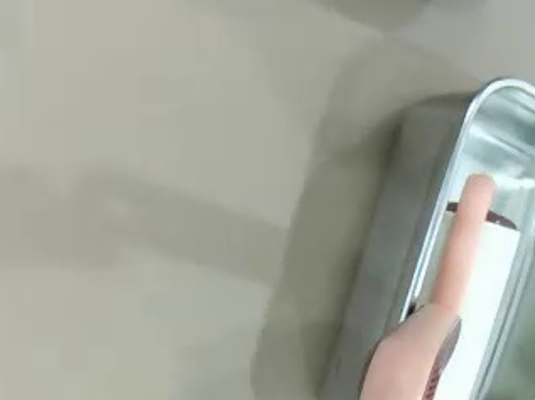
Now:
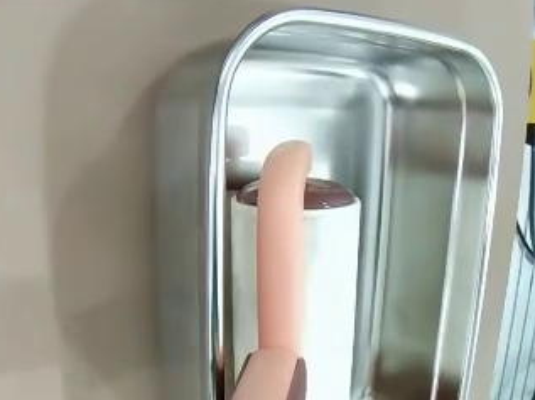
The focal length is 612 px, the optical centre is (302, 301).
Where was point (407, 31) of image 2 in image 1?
out of view
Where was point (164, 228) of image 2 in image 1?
[381, 211]
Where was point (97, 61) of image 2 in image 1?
[369, 79]
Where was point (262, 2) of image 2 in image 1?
[480, 81]
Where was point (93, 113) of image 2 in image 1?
[357, 114]
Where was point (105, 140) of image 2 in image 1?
[359, 136]
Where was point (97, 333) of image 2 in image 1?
[306, 273]
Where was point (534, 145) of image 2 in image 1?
out of view
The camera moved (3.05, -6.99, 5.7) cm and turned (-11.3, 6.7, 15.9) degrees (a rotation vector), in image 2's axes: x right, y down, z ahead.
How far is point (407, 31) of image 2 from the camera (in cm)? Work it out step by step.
In image 1: out of view, so can't triangulate
Depth by eye ≈ 17.7 cm
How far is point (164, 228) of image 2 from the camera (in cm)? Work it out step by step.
In image 1: (381, 211)
Lens distortion: small
With the camera's turn undone = (381, 211) rotated by (11.3, -6.7, -15.9) degrees = (266, 75)
Parallax in y = 75 - 228 = -153 px
Pixels from centre = 75 - 301 = -226 px
Depth = (focal length × move down - pixels from centre × move ahead) / parallax = (612 × (-6.99) - (-226) × 5.7) / (-153) = (-4277.88 - (-1288.2)) / (-153) = -2989.68 / (-153) = 19.5 cm
